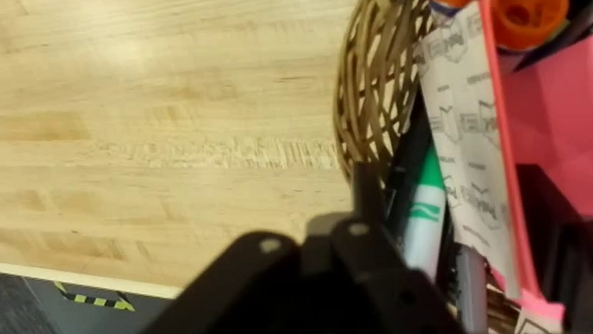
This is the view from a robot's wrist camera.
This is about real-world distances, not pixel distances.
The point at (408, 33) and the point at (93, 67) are 30 cm apart.
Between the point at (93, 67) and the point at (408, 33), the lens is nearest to the point at (408, 33).
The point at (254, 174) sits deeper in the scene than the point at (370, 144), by 20 cm.
